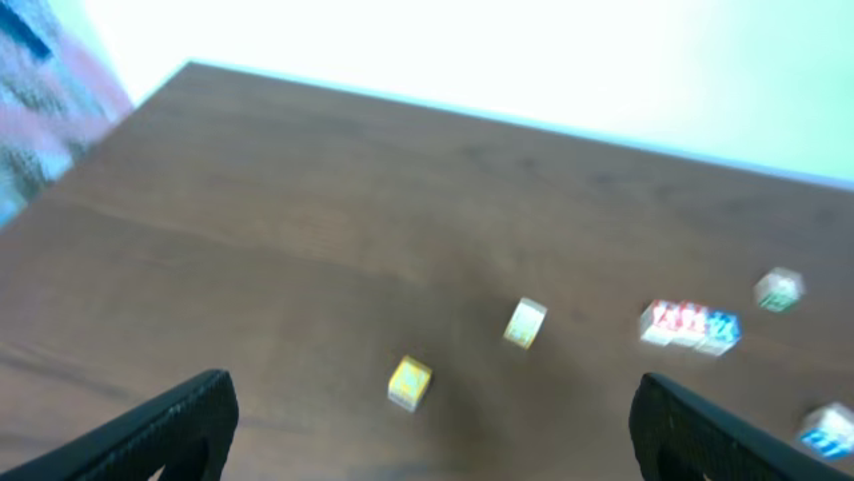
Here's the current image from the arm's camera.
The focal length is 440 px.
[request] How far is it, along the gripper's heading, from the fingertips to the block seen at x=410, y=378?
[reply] 236 millimeters along the approach axis.
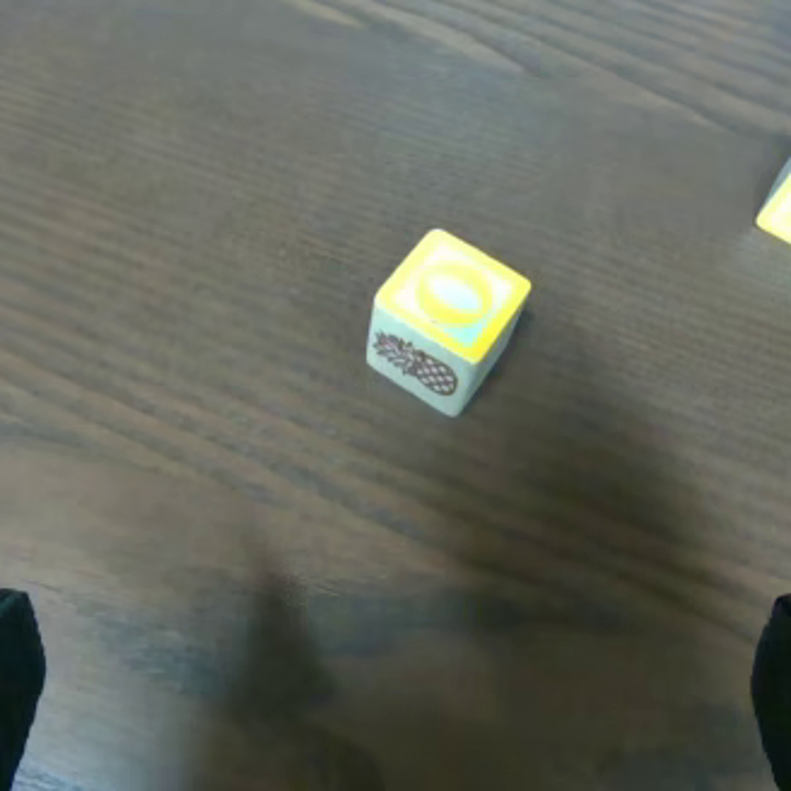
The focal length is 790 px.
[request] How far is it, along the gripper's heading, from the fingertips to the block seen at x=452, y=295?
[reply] 108 millimeters along the approach axis.
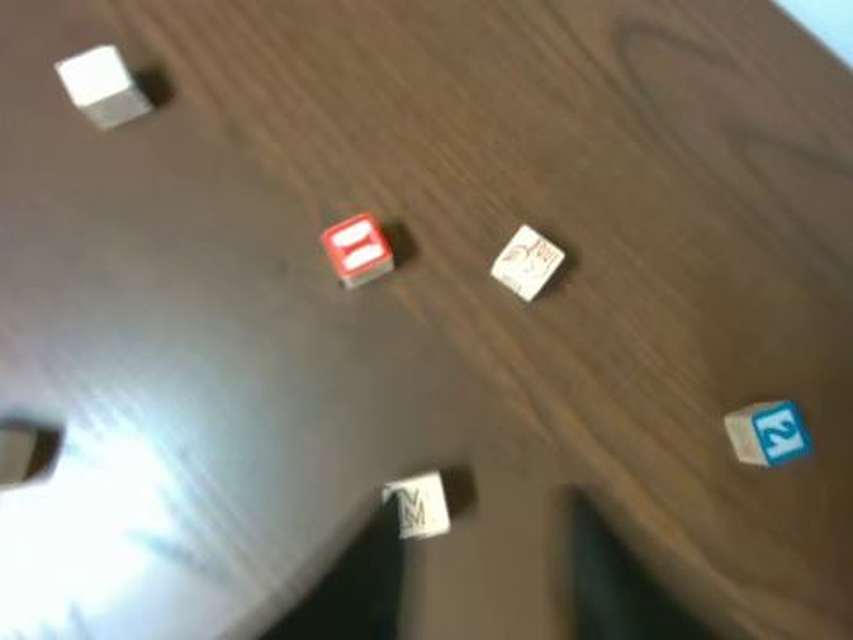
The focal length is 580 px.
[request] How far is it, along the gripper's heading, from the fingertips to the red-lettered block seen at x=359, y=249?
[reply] 239 millimeters along the approach axis.
